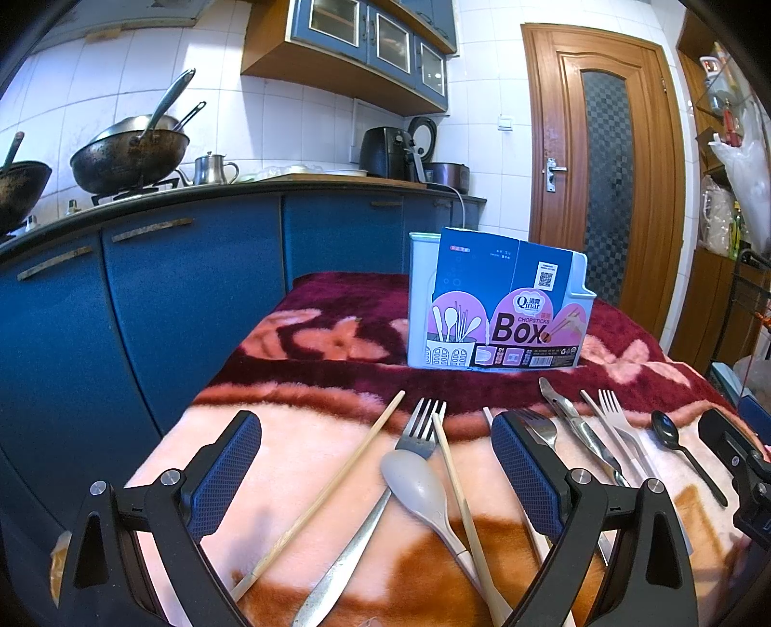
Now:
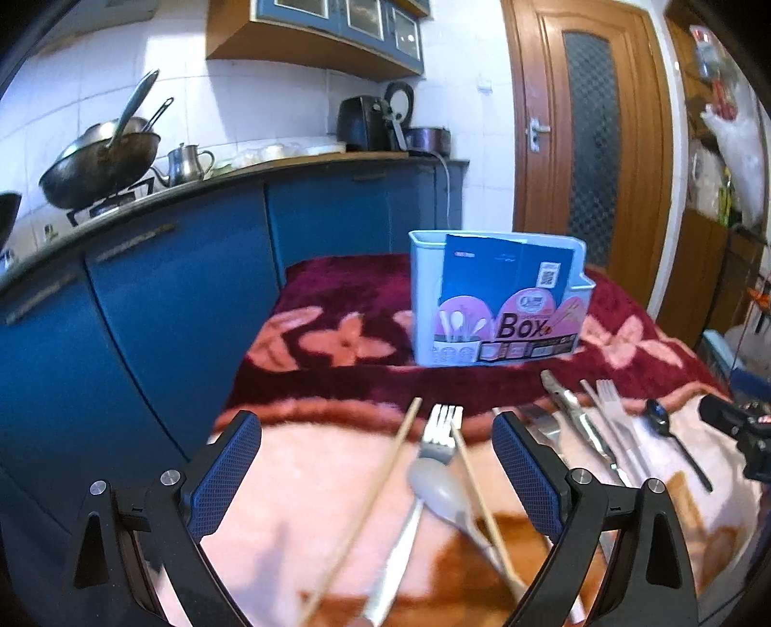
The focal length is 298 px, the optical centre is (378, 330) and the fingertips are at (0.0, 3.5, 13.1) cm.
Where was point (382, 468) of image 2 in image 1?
[352, 455]
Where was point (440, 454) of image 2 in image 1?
[420, 448]
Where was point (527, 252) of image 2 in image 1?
[524, 249]
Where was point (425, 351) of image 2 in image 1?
[417, 350]
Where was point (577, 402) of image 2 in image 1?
[576, 410]
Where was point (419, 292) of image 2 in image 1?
[414, 287]
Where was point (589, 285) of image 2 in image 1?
[590, 294]
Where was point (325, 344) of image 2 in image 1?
[319, 342]
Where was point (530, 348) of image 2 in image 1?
[527, 356]
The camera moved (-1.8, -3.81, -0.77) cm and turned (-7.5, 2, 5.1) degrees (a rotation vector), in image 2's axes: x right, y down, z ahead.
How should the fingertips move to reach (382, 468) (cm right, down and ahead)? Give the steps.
In image 1: (352, 455)
Lens distortion: too large to triangulate
Depth ≈ 18.5 cm
Right of the camera ≈ 0.2 cm
Down from the camera ≈ 9.3 cm
From the fingertips = (right, down, depth) − fingertips = (0.2, 9.3, 18.5) − (0.0, 3.5, 13.1) = (0.2, 5.8, 5.4) cm
Is that point where the fingertips would close? no
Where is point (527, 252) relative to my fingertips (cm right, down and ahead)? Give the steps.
In image 1: (524, 249)
Lens distortion: large, but it has little effect on this depth
With the camera's turn undone = (524, 249) rotated by (7.5, -2, -5.1) degrees = (508, 194)
Shift in y = 194 − 252 = -58 px
Pixels from centre = 194 − 330 = -136 px
Depth = (focal length × move down − pixels from centre × move ahead) / shift = (298 × (-3.81) − (-136) × (-0.77)) / (-58) = (-1135.38 − 104.72) / (-58) = -1240.1 / (-58) = 21.4 cm
Right of the camera ≈ 12.1 cm
Down from the camera ≈ -6.3 cm
From the fingertips = (right, down, depth) − fingertips = (12.1, -6.3, 21.4) − (0.0, 3.5, 13.1) = (12.1, -9.8, 8.3) cm
Is that point where the fingertips would close? no
